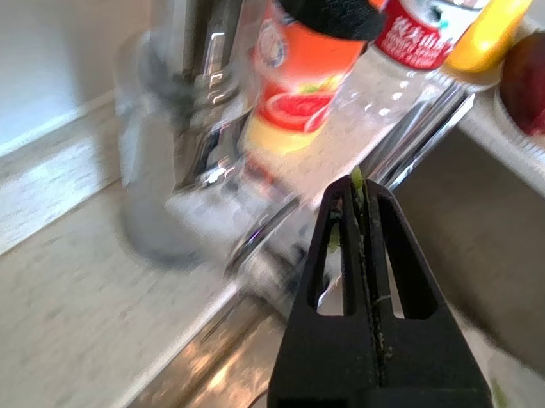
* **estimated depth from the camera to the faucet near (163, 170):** 18 cm
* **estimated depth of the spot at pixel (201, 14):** 13 cm
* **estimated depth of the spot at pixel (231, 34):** 14 cm
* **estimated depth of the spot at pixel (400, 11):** 26 cm
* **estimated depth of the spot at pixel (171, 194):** 19 cm
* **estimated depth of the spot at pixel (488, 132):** 35 cm
